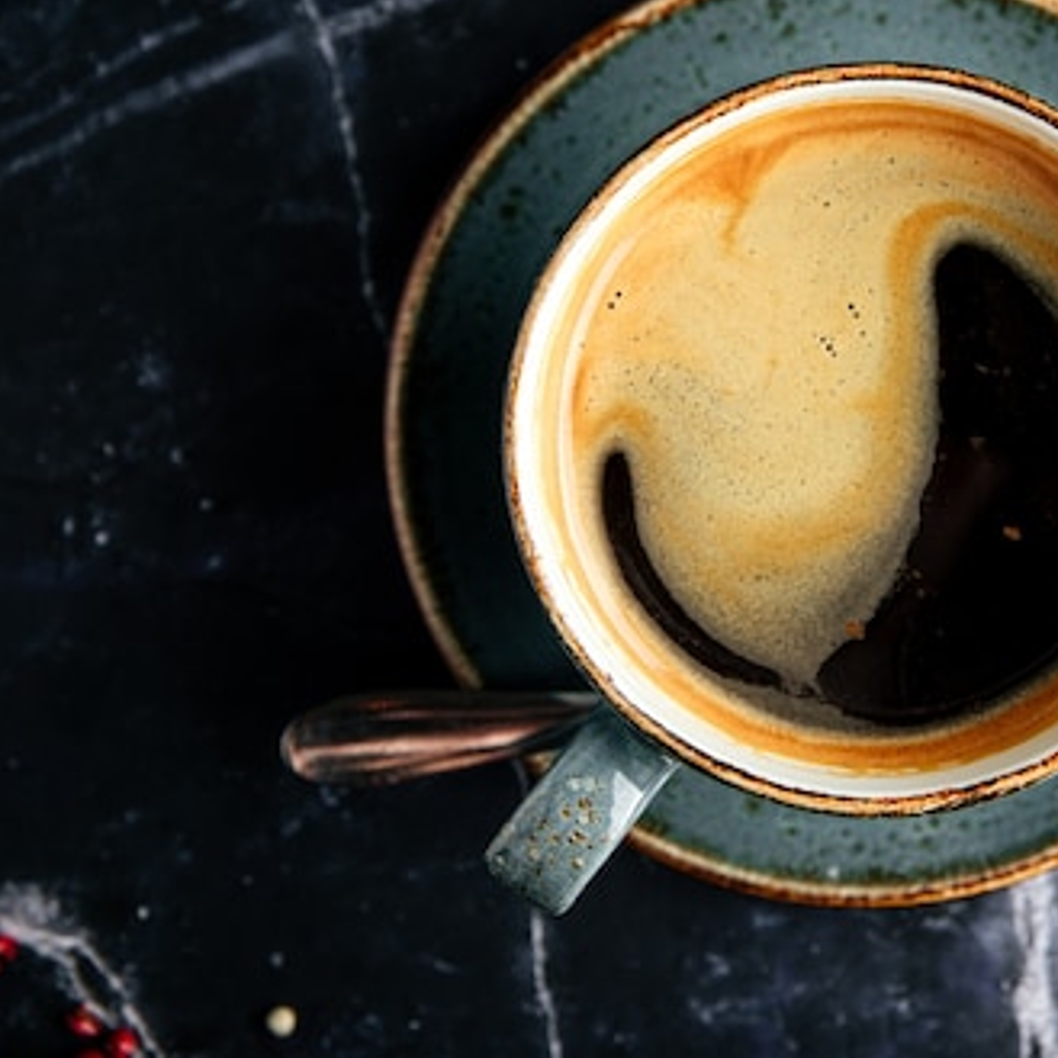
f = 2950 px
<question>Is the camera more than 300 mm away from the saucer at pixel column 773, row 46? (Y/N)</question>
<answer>Y</answer>
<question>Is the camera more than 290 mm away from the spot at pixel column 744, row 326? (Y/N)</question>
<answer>Y</answer>
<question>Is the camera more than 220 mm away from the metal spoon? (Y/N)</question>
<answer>Y</answer>
